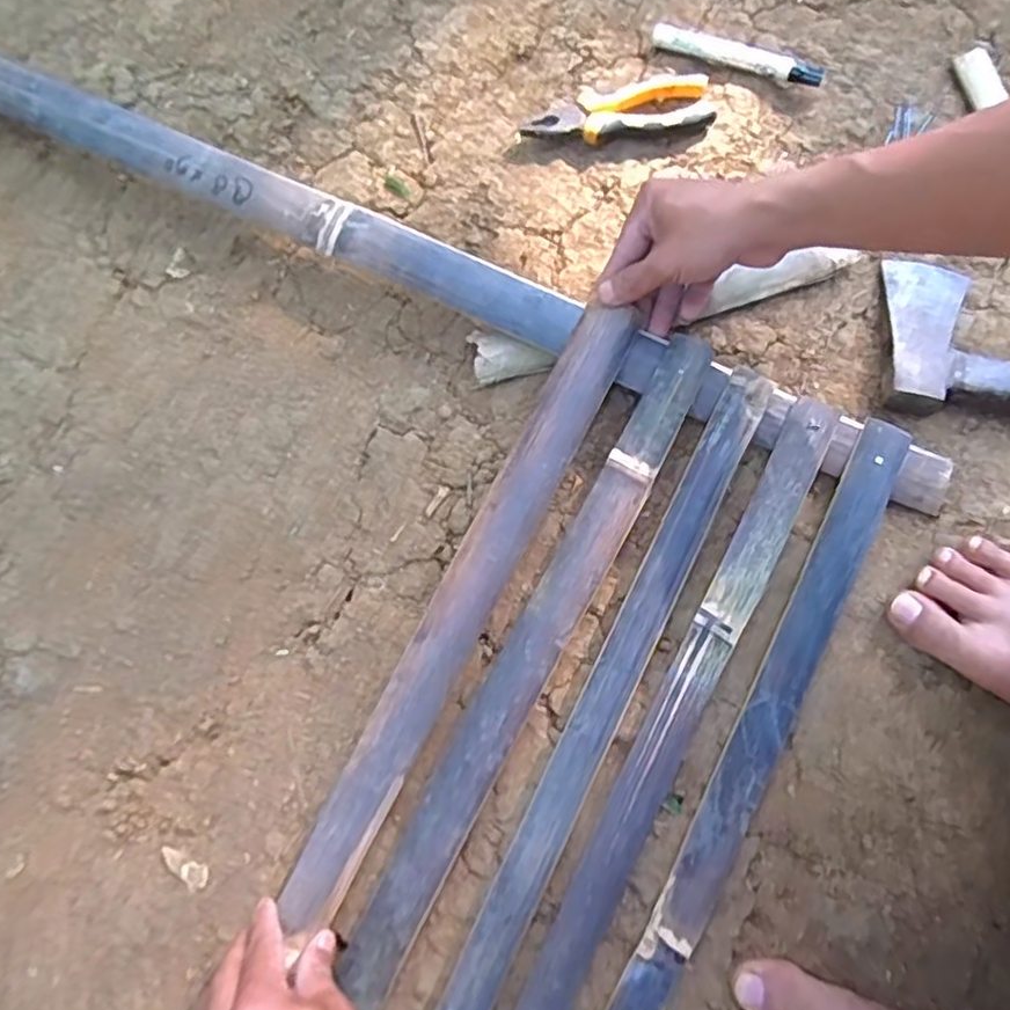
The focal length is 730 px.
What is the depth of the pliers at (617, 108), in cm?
59.7
